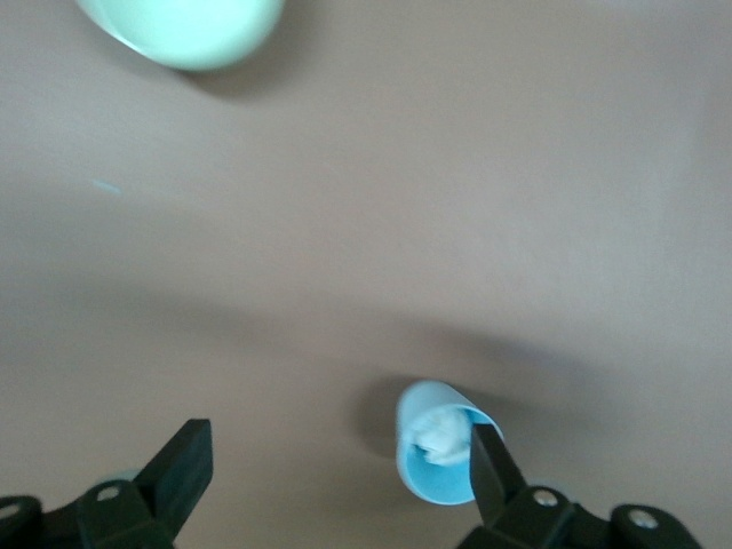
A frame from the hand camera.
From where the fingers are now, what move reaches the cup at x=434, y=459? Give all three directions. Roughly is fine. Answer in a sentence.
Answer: I'd say 6 cm to the right, 9 cm down and 17 cm forward.
